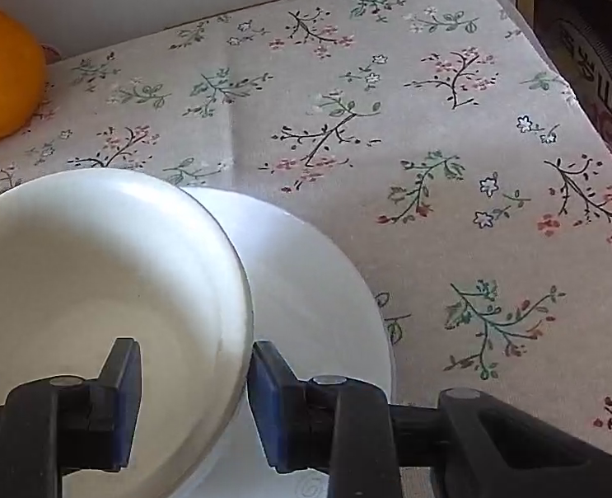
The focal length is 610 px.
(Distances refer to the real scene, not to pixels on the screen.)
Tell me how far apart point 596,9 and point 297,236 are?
1.639 ft

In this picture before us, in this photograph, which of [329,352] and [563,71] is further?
[563,71]

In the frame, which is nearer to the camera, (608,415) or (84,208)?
(84,208)

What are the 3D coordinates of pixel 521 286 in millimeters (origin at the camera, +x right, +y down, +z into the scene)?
(88, 16, 238)

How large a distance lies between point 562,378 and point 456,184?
103 mm

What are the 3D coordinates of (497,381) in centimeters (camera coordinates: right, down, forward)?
(7.1, 4.8, 21.4)

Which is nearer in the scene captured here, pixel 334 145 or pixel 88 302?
pixel 88 302

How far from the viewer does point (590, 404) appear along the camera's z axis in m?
0.201

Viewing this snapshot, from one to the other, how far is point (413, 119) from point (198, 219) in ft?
0.620

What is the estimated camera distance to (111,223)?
168 mm

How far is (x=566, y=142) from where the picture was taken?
0.277 m

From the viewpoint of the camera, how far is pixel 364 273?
256mm

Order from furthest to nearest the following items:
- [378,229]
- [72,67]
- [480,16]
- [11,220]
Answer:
[72,67] > [480,16] > [378,229] > [11,220]

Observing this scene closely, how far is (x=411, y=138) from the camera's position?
30.2 cm

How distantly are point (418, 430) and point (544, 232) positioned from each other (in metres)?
0.185

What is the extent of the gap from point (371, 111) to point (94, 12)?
0.237 meters

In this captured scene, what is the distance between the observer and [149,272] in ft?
0.551

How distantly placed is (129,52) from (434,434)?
0.381 m

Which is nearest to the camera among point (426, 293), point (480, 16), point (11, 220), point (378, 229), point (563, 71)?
point (11, 220)

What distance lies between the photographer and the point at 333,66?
0.355 m

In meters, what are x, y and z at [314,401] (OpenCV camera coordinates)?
(0.002, 0.026, 0.102)

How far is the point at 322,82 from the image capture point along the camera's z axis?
13.60 inches

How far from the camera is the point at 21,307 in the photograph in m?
0.173
